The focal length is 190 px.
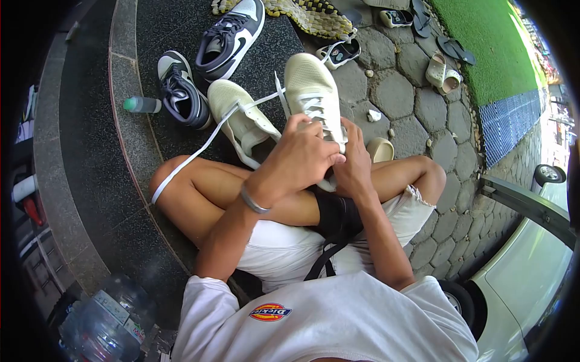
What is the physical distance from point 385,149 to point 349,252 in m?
0.356

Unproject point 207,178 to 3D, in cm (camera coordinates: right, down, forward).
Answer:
(-15.9, -1.4, 30.2)

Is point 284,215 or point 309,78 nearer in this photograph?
point 309,78

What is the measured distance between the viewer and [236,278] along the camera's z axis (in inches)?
24.89

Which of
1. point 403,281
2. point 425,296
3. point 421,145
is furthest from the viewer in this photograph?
point 421,145

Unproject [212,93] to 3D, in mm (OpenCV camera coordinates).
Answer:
(-196, -214, 359)

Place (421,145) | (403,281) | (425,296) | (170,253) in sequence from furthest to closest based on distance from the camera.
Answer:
(421,145), (170,253), (403,281), (425,296)

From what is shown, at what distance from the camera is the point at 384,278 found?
1.148ft

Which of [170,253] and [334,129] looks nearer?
[334,129]

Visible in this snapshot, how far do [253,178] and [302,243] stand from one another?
0.224 meters

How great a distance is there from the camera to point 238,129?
0.375m

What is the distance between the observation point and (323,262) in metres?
0.354

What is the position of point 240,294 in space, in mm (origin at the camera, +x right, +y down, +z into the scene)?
(-205, 395, 574)

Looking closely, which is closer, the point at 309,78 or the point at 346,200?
the point at 309,78

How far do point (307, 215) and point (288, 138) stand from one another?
18.7 cm

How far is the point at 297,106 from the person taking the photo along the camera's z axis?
0.320 metres

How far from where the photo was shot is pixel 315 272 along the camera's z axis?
34.0 centimetres

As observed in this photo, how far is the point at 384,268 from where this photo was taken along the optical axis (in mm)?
347

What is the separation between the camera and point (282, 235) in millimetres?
384

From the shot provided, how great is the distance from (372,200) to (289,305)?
241 mm

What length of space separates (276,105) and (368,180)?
281 millimetres

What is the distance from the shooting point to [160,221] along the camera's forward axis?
36.8 centimetres

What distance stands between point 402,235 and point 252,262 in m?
0.355
